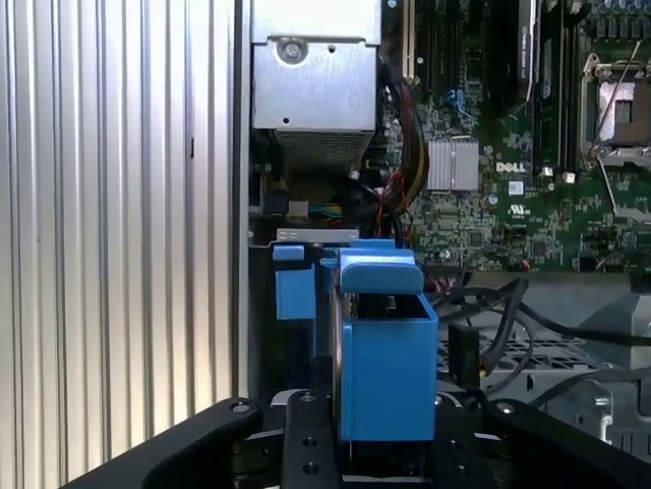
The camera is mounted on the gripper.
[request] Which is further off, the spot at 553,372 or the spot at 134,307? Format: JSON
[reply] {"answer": "spot at 134,307"}
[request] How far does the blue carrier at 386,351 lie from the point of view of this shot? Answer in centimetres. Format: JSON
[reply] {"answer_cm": 9.2}
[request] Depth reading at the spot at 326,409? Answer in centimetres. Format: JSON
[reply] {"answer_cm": 10.6}
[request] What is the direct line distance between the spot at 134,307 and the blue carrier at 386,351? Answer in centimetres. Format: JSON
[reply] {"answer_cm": 33.0}
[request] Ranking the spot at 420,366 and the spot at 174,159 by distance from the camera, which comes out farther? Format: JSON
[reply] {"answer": "spot at 174,159"}
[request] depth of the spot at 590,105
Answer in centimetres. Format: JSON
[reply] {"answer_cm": 35.1}
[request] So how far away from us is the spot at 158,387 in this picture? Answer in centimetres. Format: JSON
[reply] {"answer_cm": 36.7}
